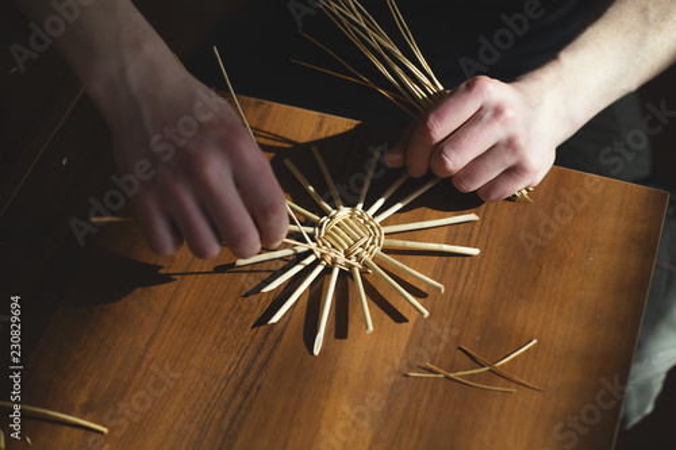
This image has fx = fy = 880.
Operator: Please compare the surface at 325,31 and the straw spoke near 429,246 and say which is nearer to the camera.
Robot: straw spoke near 429,246
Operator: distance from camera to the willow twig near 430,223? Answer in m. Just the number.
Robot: 0.584
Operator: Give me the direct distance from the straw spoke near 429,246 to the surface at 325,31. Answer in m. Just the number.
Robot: 0.233
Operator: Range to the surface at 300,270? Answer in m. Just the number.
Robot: 0.575
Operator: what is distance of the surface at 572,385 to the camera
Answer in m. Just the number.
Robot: 0.532
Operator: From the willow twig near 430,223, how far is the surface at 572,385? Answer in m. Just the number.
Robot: 0.137
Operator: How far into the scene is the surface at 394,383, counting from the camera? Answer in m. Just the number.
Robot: 0.531
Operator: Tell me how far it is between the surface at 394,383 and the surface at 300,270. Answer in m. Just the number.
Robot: 0.098
